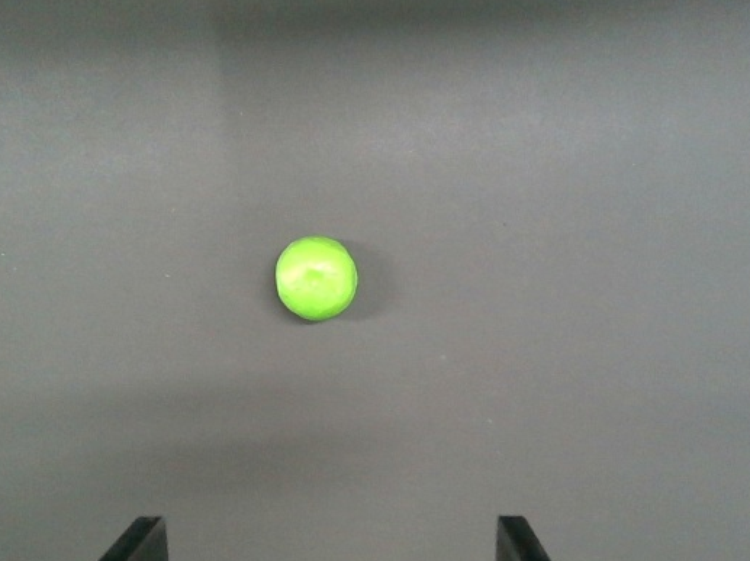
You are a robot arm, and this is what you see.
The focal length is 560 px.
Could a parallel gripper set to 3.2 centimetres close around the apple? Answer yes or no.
No.
